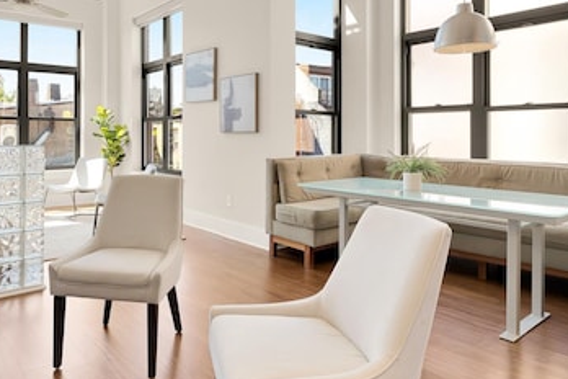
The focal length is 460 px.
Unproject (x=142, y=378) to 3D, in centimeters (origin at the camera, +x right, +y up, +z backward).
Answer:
(-67, -87, -218)

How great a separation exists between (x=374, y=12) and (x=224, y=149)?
7.85 ft

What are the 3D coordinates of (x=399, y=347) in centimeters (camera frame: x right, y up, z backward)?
(29, -41, -135)

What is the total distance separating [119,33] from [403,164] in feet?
17.8

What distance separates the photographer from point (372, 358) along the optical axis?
1.45 metres

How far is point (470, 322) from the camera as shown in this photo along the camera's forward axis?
314cm

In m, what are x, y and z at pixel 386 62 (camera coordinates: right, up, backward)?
(1.14, 1.49, -5.46)

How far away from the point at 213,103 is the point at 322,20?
164 cm

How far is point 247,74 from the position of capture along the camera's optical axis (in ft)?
15.9

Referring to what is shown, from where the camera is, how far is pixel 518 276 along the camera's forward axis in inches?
116

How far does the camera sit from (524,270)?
4.02 meters

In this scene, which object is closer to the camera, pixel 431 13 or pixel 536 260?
pixel 536 260

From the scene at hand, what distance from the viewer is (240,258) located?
14.4 ft

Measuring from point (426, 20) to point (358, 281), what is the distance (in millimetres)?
4404

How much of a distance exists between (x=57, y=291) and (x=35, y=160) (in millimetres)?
1296

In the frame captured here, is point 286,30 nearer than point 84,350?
No

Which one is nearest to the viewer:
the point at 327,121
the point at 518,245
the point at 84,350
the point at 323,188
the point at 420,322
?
the point at 420,322

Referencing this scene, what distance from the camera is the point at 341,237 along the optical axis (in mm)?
3957

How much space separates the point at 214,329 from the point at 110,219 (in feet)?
3.93

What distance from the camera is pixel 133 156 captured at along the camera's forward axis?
7032mm

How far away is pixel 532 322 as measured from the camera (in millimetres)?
3143

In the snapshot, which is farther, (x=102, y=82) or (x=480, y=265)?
(x=102, y=82)

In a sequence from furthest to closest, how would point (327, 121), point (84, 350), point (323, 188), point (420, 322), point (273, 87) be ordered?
1. point (327, 121)
2. point (273, 87)
3. point (323, 188)
4. point (84, 350)
5. point (420, 322)
